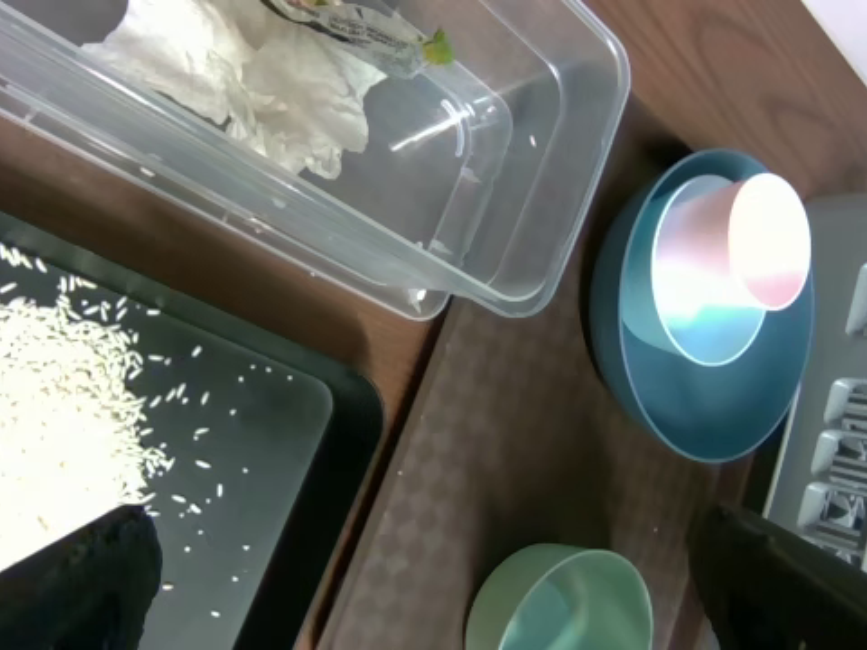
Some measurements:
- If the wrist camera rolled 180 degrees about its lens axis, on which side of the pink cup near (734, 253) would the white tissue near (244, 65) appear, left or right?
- right
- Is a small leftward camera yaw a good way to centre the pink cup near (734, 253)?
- no
